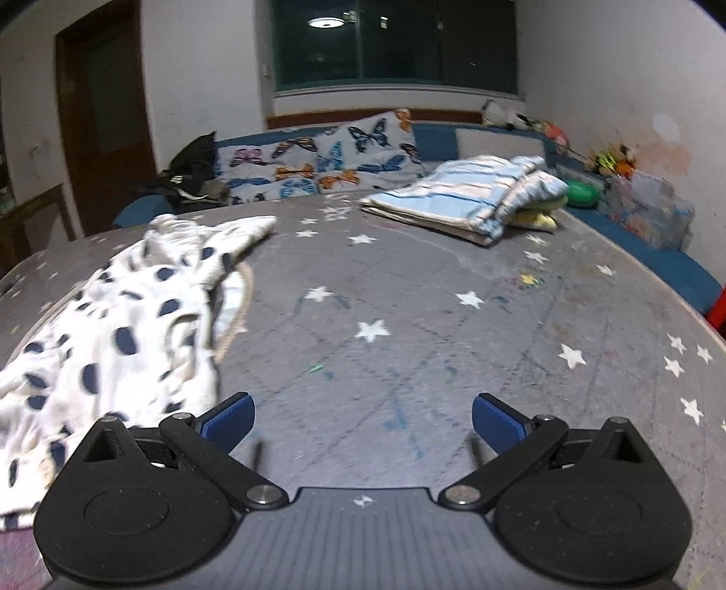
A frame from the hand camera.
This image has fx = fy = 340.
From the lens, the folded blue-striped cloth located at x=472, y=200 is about 35.6 cm away.
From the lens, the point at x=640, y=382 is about 17.1 cm away.
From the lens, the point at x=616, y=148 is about 132.1 cm away.
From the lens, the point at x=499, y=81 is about 222.8 cm away.
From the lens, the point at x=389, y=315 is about 25.0 cm away.
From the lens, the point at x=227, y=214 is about 49.8 cm away.
